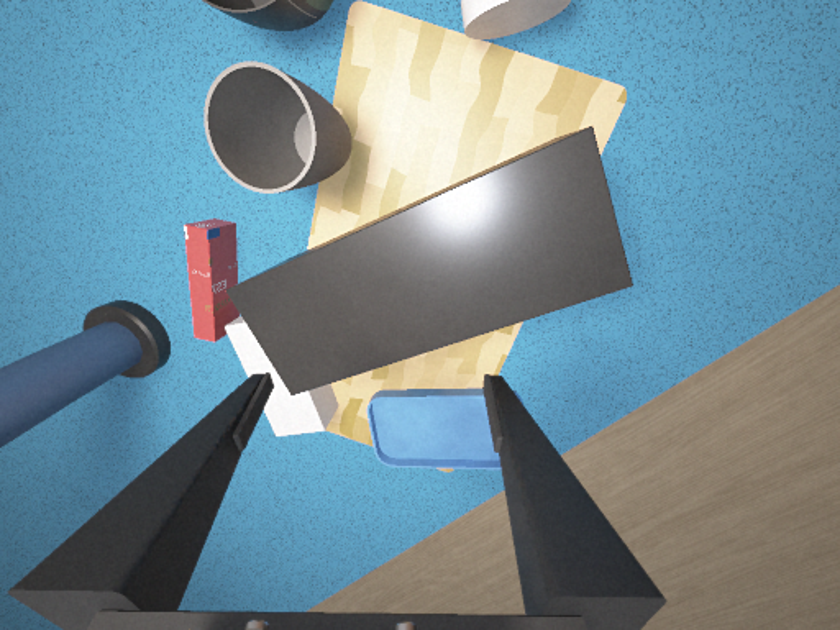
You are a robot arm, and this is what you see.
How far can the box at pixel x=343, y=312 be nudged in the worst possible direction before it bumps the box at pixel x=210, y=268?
5.6 cm.

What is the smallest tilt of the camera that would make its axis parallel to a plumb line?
24 deg.

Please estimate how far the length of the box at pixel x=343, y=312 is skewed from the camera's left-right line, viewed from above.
24 deg.

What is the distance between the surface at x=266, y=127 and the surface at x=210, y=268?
13.3 cm.

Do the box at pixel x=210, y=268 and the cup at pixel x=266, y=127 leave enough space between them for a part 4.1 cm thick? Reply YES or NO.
YES.

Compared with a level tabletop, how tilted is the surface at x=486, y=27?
90 deg.

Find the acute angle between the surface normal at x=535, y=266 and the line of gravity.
0 deg.

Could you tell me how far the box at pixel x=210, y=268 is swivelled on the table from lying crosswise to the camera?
80 deg.

